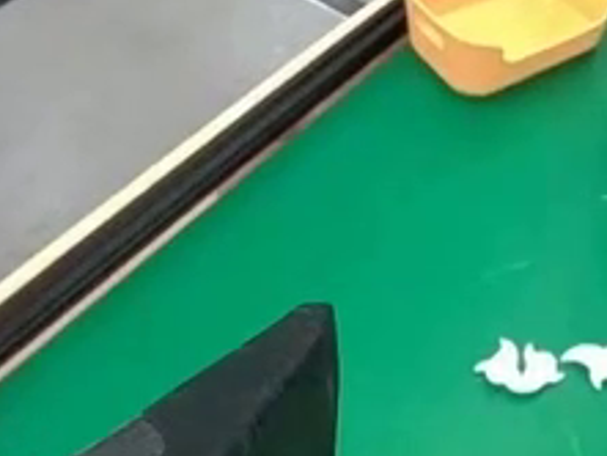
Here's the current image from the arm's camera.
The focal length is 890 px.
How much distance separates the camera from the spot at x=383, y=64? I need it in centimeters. The camera is 66.7 cm from the spot at x=383, y=64.
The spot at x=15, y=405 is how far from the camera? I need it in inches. Roughly 19.7 in.
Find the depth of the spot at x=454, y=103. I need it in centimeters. About 64.0 cm from the camera.
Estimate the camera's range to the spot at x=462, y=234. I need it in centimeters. The camera is 56.5 cm from the spot at x=462, y=234.
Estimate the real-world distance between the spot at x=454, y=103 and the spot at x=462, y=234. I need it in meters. approx 0.122 m
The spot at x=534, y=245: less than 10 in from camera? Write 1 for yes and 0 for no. 0
